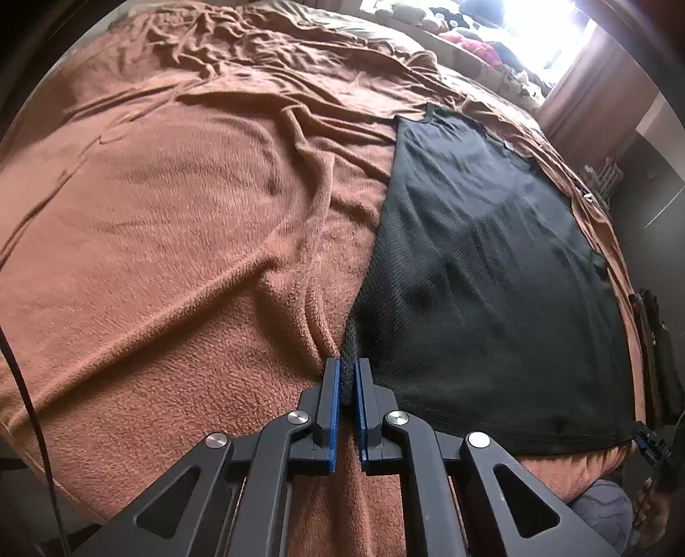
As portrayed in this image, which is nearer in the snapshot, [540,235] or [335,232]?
[335,232]

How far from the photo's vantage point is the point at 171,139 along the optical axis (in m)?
0.17

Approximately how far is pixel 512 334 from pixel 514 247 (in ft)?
0.35

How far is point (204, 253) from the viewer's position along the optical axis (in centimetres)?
13.1

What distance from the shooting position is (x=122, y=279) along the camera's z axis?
105 millimetres

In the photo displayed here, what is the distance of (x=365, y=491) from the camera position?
95 mm

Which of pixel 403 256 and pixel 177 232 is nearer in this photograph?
pixel 177 232

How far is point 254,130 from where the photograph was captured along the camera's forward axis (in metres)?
0.20

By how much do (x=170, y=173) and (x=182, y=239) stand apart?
74 mm

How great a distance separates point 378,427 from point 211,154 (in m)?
0.22

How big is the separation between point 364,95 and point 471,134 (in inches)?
8.23

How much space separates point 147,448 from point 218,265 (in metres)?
0.10

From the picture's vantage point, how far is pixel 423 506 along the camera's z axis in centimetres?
4.2

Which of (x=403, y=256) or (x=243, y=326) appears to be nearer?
(x=243, y=326)

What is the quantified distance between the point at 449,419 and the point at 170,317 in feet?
0.50

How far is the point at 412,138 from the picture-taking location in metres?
0.27

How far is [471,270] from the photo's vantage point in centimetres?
18.1

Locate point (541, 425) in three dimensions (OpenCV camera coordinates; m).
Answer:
(0.144, 0.094, 0.132)

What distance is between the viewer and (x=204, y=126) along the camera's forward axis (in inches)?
7.46

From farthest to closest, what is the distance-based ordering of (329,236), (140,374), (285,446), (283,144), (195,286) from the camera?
(283,144)
(329,236)
(195,286)
(140,374)
(285,446)

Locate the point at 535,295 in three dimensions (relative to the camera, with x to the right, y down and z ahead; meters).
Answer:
(0.179, 0.000, 0.196)

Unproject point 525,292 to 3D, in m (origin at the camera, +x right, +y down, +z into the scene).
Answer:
(0.162, -0.003, 0.193)

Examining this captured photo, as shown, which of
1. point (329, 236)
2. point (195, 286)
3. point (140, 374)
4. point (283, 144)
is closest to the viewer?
point (140, 374)
